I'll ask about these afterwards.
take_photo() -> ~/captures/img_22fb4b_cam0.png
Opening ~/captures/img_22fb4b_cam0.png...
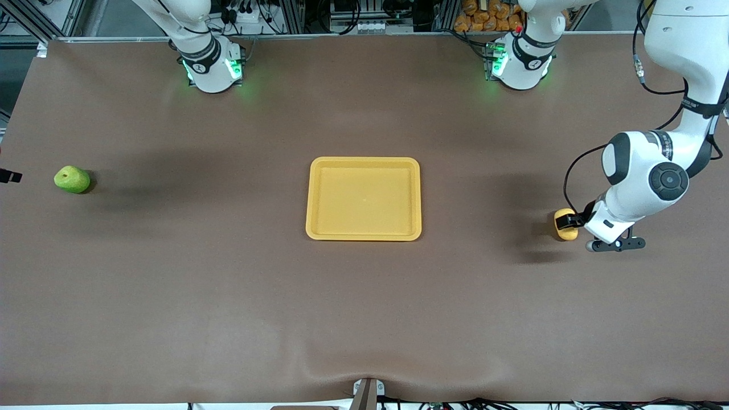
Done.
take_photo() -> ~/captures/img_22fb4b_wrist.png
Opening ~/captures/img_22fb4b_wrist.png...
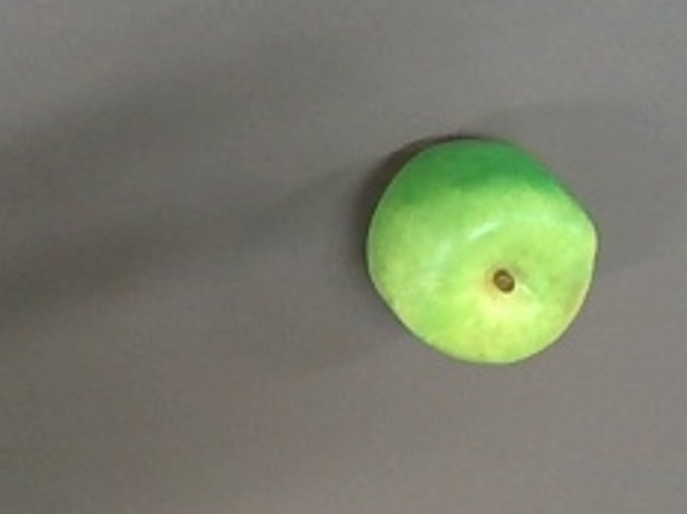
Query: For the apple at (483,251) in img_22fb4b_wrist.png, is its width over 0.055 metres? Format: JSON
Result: {"value": true}
